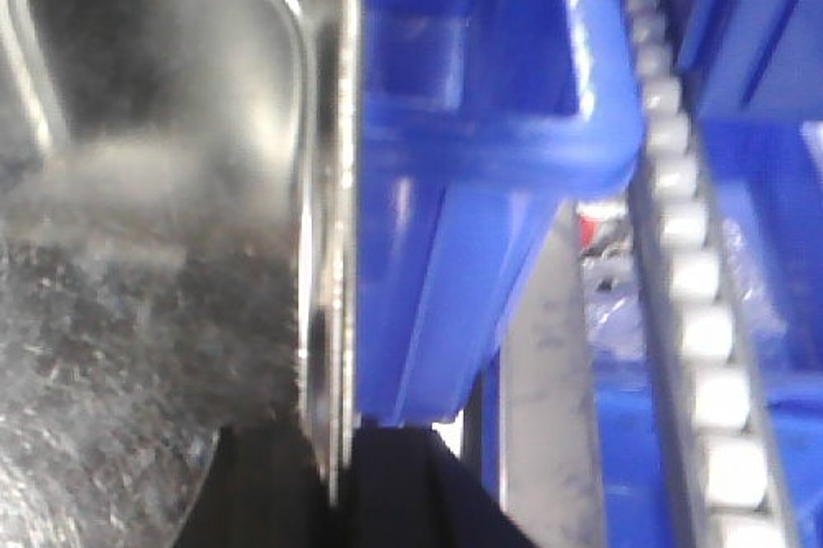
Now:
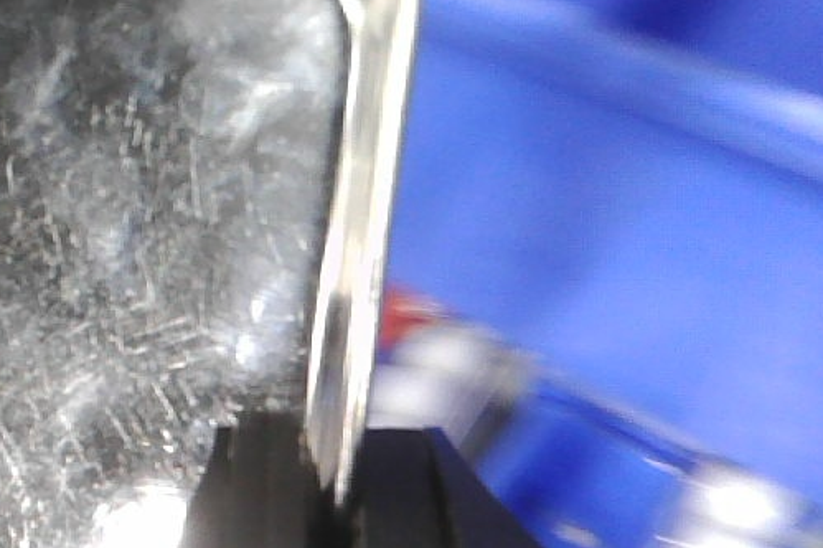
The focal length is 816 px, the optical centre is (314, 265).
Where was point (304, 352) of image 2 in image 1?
[295, 357]
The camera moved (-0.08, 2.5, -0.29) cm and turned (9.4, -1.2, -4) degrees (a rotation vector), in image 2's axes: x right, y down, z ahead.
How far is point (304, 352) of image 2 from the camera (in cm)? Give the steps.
In image 1: (295, 357)
Lens distortion: small
Without the rotation = (295, 357) rotated by (-9.4, 1.2, 4) degrees = (300, 495)
Disparity in y = 495 − 352 = 143 px
Pixels from centre = 495 − 265 = 230 px
Depth = (focal length × move down − pixels from centre × move ahead) / disparity = (816 × 2.5 − 230 × (-0.29)) / 143 = (2040 − (-66.7)) / 143 = 2106.7 / 143 = 14.7 cm
